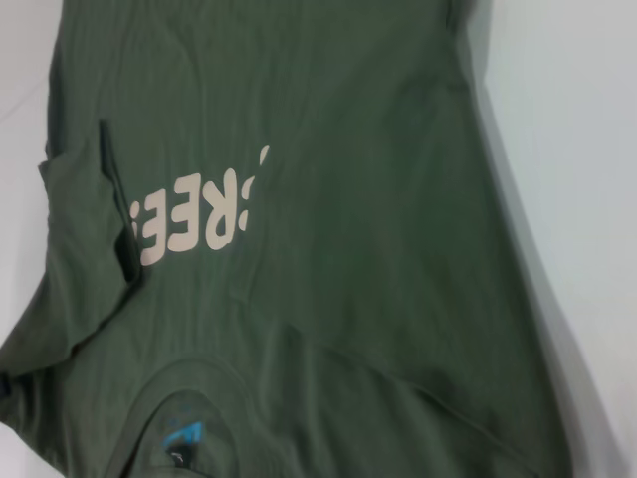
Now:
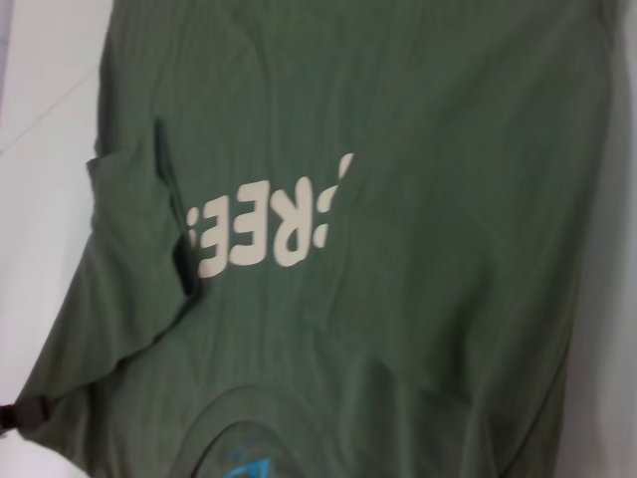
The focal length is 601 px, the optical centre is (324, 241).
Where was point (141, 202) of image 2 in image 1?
[88, 199]
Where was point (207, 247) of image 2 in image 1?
[148, 237]
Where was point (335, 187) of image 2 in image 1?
[256, 177]
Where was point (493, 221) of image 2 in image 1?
[375, 199]
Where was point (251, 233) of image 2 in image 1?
[186, 222]
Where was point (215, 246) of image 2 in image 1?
[155, 235]
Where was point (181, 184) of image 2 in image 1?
[124, 180]
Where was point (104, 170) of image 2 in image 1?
[54, 171]
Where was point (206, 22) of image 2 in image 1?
[145, 30]
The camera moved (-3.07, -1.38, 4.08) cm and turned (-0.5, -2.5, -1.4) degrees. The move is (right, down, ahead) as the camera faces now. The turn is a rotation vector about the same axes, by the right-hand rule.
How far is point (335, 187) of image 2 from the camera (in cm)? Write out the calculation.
Same point in image 1: (256, 177)
Lens distortion: small
Corrected for the turn = (256, 177) rotated by (0.5, 2.5, 1.4) degrees = (284, 171)
Shift in x = 284 - 335 = -51 px
Pixels from centre = 284 - 324 = -40 px
Depth = (focal length · move right - pixels from centre · move ahead) / shift = (601 · (-3.07) - (-40) · 4.08) / (-51) = (-1845.07 - (-163.2)) / (-51) = -1681.87 / (-51) = 33.0 cm
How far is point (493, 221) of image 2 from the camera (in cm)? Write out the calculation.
Same point in image 1: (375, 199)
Lens distortion: small
Corrected for the turn = (375, 199) rotated by (0.5, 2.5, 1.4) degrees = (403, 195)
Shift in x = 403 - 493 = -90 px
Pixels from centre = 403 - 324 = 79 px
Depth = (focal length · move right - pixels from centre · move ahead) / shift = (601 · (-3.07) - 79 · 4.08) / (-90) = (-1845.07 - 322.32) / (-90) = -2167.39 / (-90) = 24.1 cm
